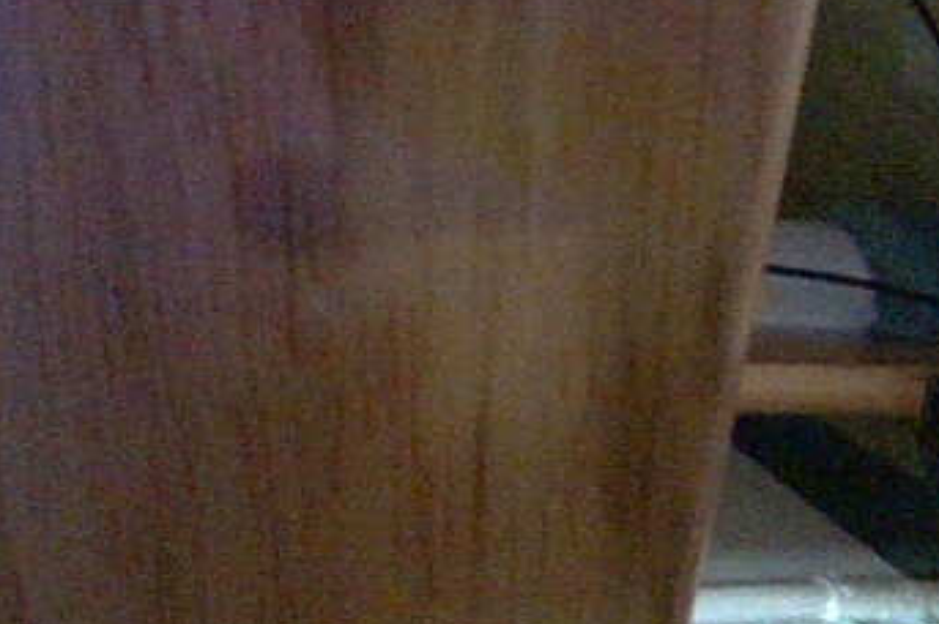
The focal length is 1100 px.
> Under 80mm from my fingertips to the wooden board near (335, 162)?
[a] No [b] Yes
[b] Yes
